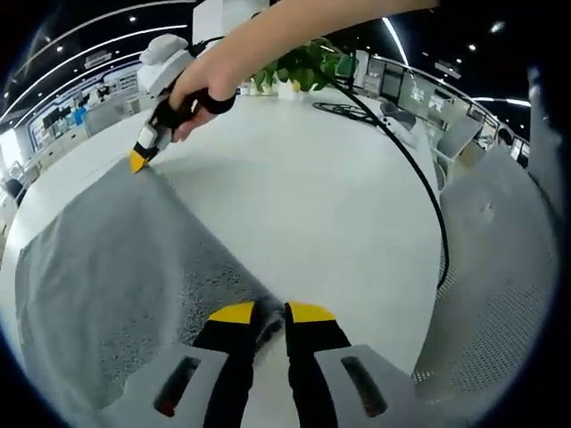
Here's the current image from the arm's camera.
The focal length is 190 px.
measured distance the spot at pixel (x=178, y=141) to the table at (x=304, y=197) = 287 mm.
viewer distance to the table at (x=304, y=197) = 212 mm.
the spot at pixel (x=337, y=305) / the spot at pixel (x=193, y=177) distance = 220 mm.
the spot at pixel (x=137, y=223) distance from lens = 158 mm.
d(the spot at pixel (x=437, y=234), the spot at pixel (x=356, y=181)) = 140 mm.
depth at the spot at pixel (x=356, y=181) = 247 mm.
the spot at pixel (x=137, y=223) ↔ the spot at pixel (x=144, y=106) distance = 2616 mm.
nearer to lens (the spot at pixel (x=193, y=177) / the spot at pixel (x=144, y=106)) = The spot at pixel (x=193, y=177).
